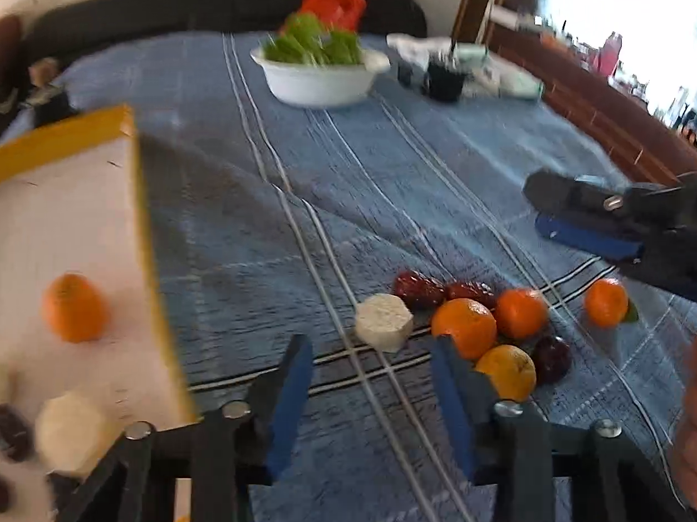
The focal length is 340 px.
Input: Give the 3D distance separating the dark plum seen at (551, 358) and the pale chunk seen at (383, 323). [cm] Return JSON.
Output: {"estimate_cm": 9.9}
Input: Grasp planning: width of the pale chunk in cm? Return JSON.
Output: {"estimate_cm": 3.1}
